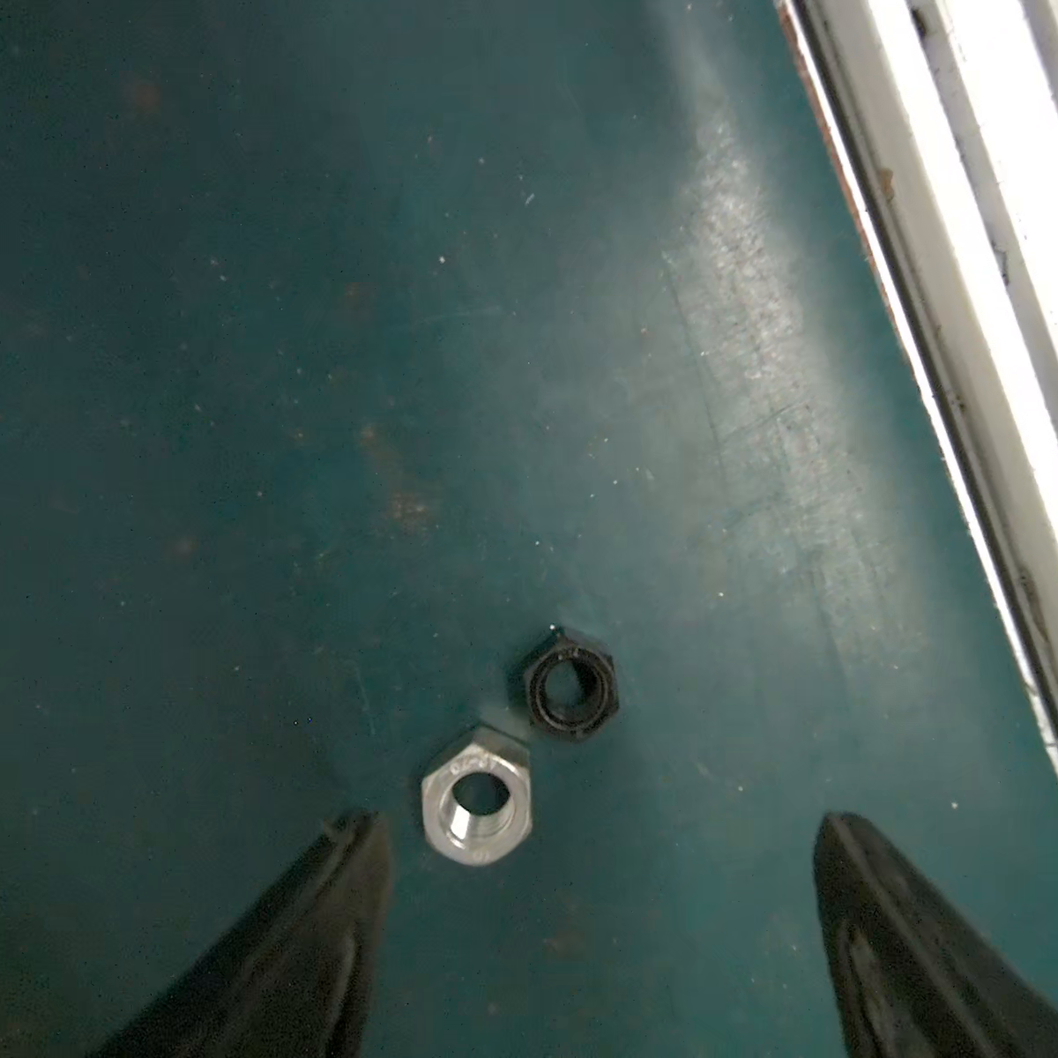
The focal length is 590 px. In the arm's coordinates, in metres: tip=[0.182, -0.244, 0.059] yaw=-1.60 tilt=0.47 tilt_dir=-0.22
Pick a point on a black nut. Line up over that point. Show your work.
Black nut: at (571, 685)
Going straight down, the gripper lands at: (586, 745)
Offset right in the picture: about -0.002 m
Offset up in the picture: about 0.011 m
Picture right, in the arm's axes = (cos(yaw), sin(yaw)) = (cos(-1.60), sin(-1.60)) = (-0.029, -1.000)
Picture up, in the arm's axes = (-sin(yaw), cos(yaw)) = (1.000, -0.029)
Move = offset right * picture right + offset up * picture up = -0.002 * (-0.029, -1.000) + 0.011 * (1.000, -0.029) = (0.011, 0.002) m
Target = tip + move = (0.182, -0.244) + (0.011, 0.002) = (0.193, -0.242) m
Distance to move = sqrt(0.011^2 + 0.002^2) = 0.011 m
Lined up to begin with (within 0.02 m)? 0.011 < 0.02, so yes
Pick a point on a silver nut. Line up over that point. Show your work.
Silver nut: at (475, 805)
Going straight down, the gripper lands at: (586, 745)
Offset right in the picture: about -0.026 m
Offset up in the picture: about -0.016 m
Picture right, in the arm's axes = (cos(yaw), sin(yaw)) = (cos(-1.60), sin(-1.60)) = (-0.029, -1.000)
Picture up, in the arm's axes = (-sin(yaw), cos(yaw)) = (1.000, -0.029)
Move = offset right * picture right + offset up * picture up = -0.026 * (-0.029, -1.000) + (-0.016) * (1.000, -0.029) = (-0.015, 0.026) m
Target = tip + move = (0.182, -0.244) + (-0.015, 0.026) = (0.167, -0.218) m
Distance to move = sqrt((-0.015)^2 + 0.026^2) = 0.030 m
Lined up to begin with (within 0.02 m)? 0.030 >= 0.02, so no
